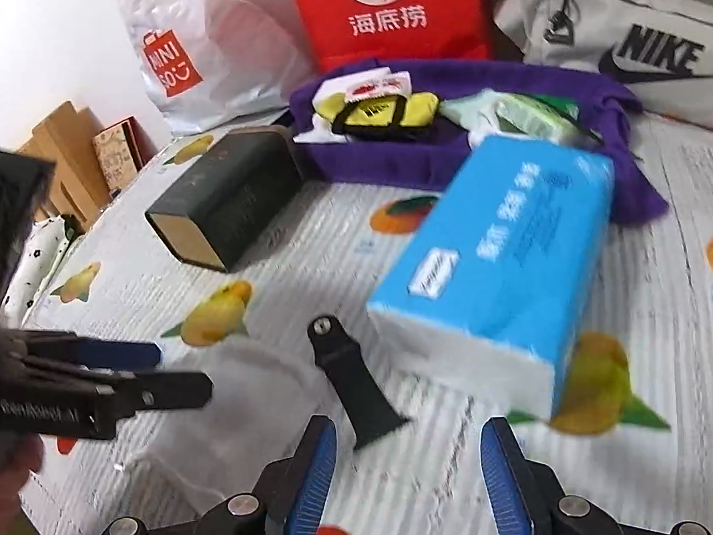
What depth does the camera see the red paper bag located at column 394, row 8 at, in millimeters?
Somewhere near 380mm.
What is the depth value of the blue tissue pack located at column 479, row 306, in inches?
6.6in or so.
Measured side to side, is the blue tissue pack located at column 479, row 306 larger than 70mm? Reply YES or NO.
YES.
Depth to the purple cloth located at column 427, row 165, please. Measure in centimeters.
The depth is 29.6cm.
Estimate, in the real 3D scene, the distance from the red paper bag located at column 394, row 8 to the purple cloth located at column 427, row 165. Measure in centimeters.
Just about 26.7cm.
